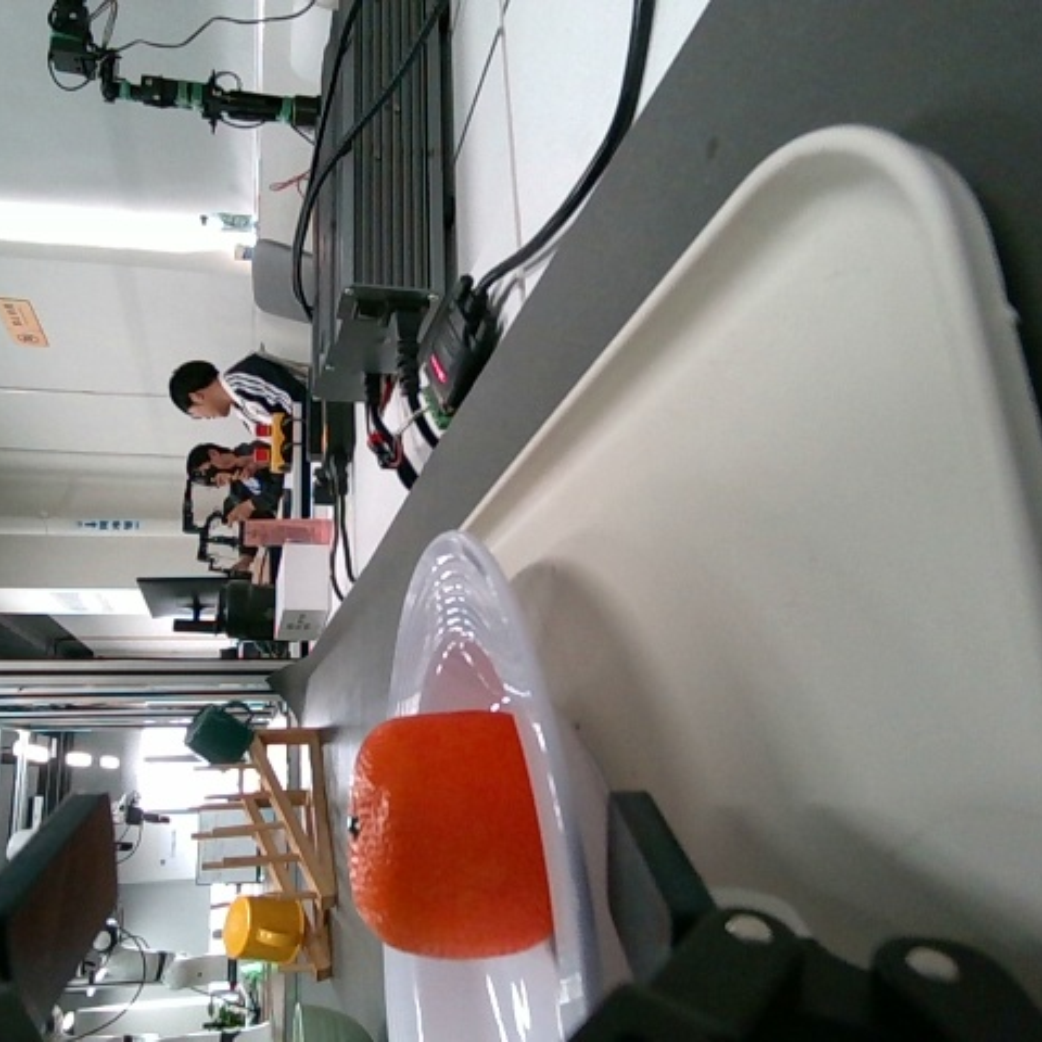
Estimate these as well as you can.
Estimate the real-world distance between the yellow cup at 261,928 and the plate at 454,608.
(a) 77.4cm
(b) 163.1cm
a
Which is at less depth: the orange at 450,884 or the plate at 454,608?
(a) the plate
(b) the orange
b
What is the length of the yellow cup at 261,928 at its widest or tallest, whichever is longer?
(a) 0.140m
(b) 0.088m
b
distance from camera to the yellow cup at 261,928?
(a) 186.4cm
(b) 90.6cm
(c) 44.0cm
b
